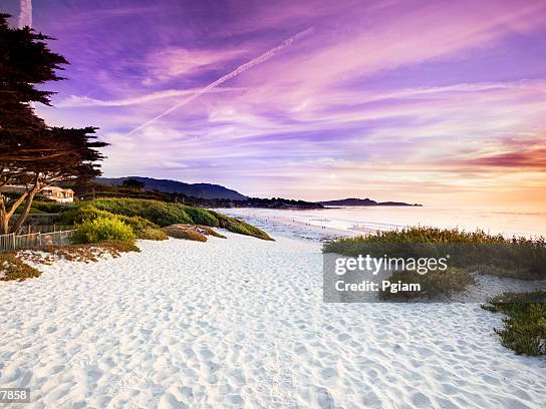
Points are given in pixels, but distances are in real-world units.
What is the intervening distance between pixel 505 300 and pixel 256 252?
1137cm

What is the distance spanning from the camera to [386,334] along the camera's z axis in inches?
236

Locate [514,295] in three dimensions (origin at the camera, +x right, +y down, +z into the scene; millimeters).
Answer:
(6058, 2284, 7964)

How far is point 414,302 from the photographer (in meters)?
8.04

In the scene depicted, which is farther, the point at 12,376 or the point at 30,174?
the point at 30,174

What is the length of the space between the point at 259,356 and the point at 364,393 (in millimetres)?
1693

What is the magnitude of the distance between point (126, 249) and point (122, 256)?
96 centimetres

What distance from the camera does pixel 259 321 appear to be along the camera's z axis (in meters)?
6.58

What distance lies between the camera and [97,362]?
470 centimetres

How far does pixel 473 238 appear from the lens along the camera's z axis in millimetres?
13234

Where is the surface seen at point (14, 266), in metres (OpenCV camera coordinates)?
(-7.76, 1.85, 9.26)

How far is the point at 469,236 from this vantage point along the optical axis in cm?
1357

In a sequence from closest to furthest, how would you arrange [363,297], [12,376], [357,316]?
[12,376] → [357,316] → [363,297]

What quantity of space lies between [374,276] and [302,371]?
6527mm

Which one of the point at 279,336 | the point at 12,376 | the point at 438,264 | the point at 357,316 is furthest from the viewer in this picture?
the point at 438,264

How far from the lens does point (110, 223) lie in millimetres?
15864

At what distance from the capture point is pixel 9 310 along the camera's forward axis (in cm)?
662

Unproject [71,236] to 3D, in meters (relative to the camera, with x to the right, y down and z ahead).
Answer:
(-9.89, 1.56, 15.20)

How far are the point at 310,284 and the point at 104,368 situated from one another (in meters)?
6.38

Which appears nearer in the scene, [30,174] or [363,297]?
[363,297]

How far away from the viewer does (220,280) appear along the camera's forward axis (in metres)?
10.2

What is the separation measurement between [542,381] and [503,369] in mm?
444
